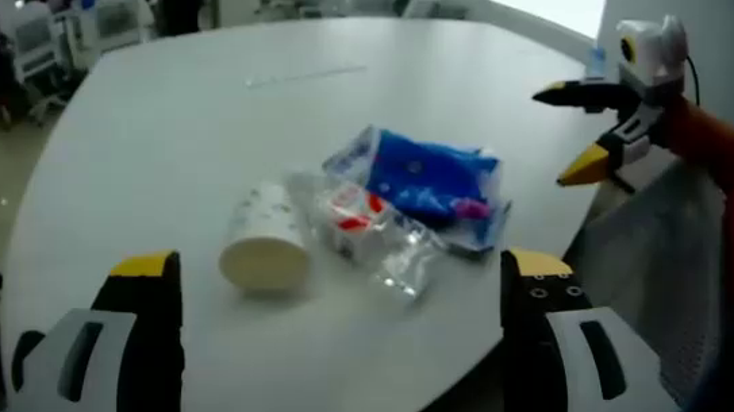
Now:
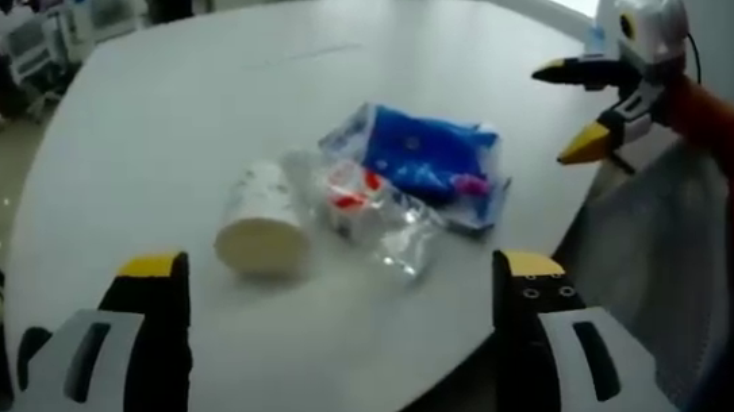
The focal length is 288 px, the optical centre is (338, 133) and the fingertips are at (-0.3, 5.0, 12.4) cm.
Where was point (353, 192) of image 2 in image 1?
[356, 214]
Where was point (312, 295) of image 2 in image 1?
[315, 313]
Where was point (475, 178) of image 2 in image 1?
[475, 202]
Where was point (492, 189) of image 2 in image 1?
[492, 213]
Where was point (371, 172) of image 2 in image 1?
[374, 195]
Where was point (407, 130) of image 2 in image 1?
[410, 154]
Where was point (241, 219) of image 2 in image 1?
[246, 238]
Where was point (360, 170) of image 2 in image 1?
[363, 194]
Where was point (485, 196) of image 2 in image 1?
[486, 219]
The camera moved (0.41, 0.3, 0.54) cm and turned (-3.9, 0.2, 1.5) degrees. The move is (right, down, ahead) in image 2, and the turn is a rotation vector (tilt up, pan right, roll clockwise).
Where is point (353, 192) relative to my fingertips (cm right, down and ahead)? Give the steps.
In image 1: (356, 214)
Lens distortion: small
Without the rotation = (356, 214) rotated by (3.9, -0.2, -1.5) degrees = (357, 193)
Shift in x = 357 - 353 = 4 px, too small to triangulate
Depth ≈ 23.0 cm
Right of the camera = (x - centre x) * depth / focal length = (353 - 338) * 23.0 / 288 = 1.2 cm
Down from the camera = (y - centre y) * depth / focal length = (192 - 133) * 23.0 / 288 = 4.7 cm
Offset = (right, down, depth) - fingertips = (1.2, 4.7, 23.0) - (-0.3, 5.0, 12.4) = (1.5, -0.3, 10.6) cm
Between the fingers? no
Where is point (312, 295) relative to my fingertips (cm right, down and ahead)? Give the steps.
In image 1: (315, 313)
Lens distortion: too large to triangulate
Depth ≈ 20.3 cm
Right of the camera ≈ -2.0 cm
Down from the camera ≈ 12.9 cm
Offset = (right, down, depth) - fingertips = (-2.0, 12.9, 20.3) - (-0.3, 5.0, 12.4) = (-1.7, 7.9, 7.9) cm
Between the fingers? no
